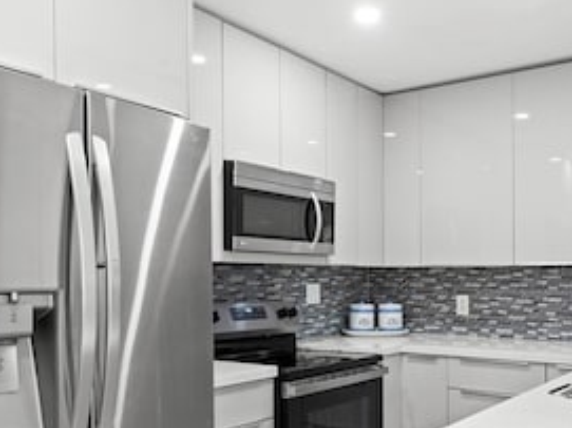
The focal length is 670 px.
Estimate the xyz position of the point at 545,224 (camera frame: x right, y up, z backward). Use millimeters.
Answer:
(1367, -57, -3419)

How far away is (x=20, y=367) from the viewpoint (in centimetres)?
167

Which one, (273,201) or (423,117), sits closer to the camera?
(273,201)

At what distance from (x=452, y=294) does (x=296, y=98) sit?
1555 mm

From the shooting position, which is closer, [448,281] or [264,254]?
[264,254]

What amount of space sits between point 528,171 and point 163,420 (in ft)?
7.98

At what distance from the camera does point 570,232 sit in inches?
131

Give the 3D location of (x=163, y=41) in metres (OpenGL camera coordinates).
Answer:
(-0.37, 0.53, -2.25)

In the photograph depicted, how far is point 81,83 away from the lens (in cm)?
198

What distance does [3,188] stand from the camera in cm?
163

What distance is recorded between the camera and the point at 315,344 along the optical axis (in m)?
3.57

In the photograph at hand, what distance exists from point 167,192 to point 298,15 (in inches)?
53.9

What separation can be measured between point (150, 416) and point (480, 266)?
2446 mm

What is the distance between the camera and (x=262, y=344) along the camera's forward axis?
10.1ft

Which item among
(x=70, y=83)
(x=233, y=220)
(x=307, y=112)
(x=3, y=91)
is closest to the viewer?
(x=3, y=91)

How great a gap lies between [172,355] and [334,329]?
2248 mm

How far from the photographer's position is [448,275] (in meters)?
4.08

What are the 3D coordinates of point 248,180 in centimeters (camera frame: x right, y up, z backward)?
(-15, 14, -302)

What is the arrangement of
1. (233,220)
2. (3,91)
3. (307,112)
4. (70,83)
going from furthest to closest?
1. (307,112)
2. (233,220)
3. (70,83)
4. (3,91)

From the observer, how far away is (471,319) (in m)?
3.94

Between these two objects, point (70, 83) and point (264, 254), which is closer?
point (70, 83)

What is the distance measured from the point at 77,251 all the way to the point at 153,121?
1.49ft

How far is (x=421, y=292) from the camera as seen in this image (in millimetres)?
4185
